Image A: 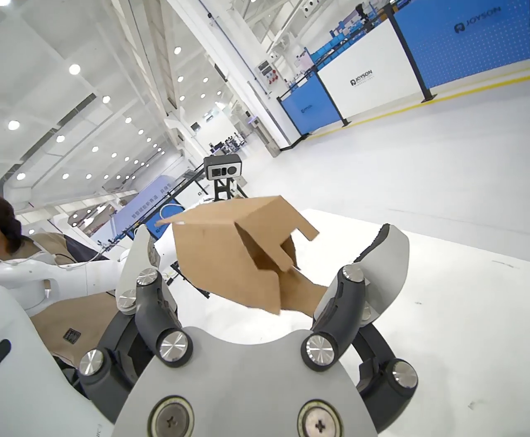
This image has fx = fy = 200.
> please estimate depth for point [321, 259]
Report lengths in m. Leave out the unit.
0.58
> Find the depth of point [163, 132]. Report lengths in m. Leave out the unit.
5.26
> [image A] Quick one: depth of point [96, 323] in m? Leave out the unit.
0.68
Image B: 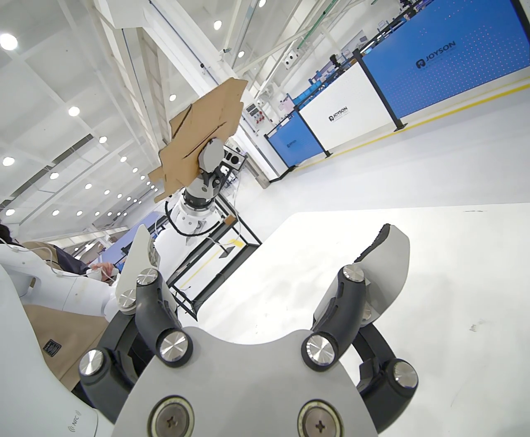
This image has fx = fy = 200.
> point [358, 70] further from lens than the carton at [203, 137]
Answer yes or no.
Yes
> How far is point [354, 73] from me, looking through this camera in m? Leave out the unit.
2.35
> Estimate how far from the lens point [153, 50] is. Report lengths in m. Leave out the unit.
3.21
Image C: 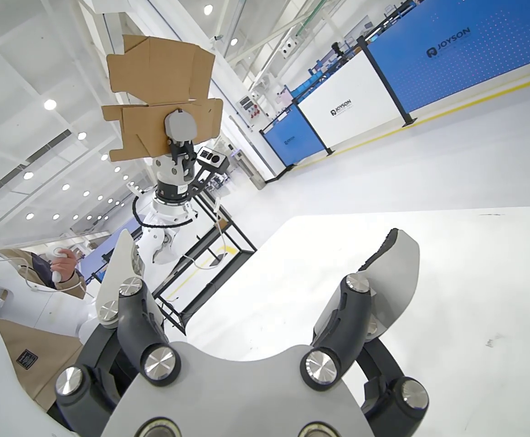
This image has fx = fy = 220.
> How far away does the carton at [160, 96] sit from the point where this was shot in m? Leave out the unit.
0.29
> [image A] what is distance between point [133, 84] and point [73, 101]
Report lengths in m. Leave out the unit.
1.13
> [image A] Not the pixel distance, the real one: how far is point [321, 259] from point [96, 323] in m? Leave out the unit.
0.78
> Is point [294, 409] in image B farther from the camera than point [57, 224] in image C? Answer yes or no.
No
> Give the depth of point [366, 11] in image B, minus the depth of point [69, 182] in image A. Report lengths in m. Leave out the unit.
-1.18
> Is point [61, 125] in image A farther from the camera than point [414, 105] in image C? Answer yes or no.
Yes
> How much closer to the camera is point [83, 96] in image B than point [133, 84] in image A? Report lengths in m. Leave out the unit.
0.85
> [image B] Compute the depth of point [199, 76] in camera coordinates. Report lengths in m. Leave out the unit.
2.97
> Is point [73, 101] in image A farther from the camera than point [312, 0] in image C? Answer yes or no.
No
